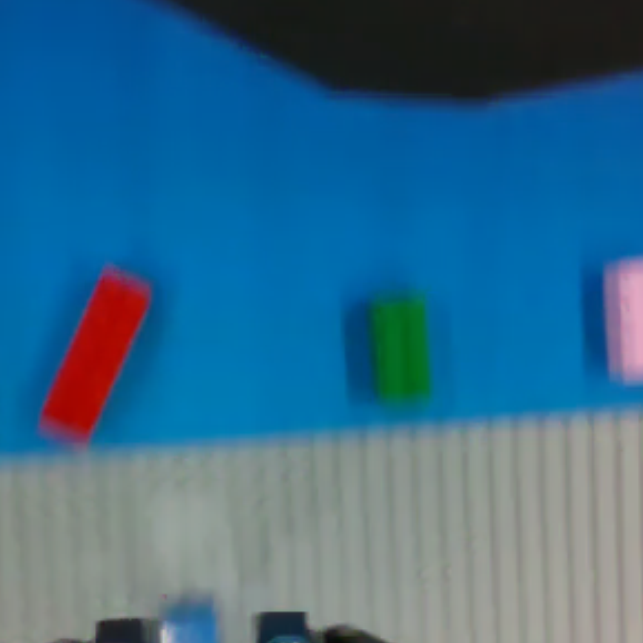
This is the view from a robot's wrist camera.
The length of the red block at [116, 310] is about 0.052 meters.
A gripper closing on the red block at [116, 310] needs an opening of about 0.017 meters.
